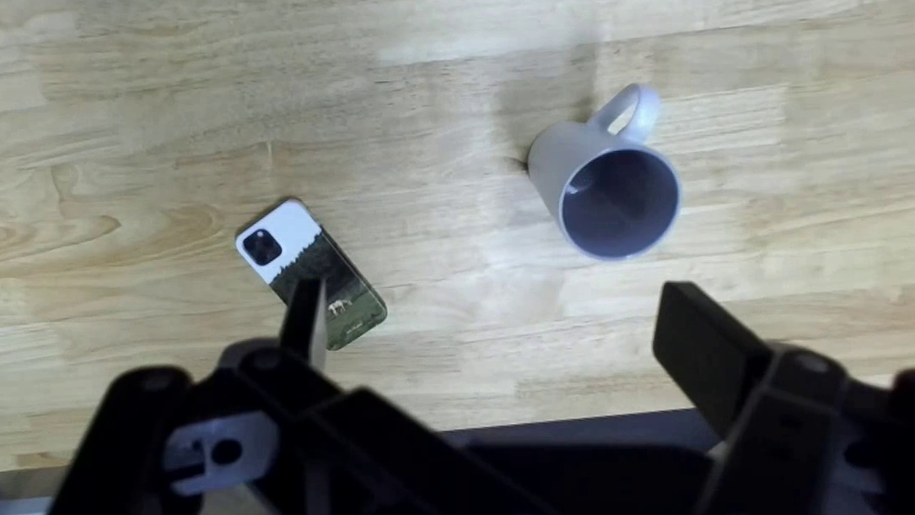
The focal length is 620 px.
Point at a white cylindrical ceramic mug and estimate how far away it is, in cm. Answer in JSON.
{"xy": [608, 187], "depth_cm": 52.7}
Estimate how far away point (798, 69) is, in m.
0.515
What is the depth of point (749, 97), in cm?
52.4
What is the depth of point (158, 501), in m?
0.086
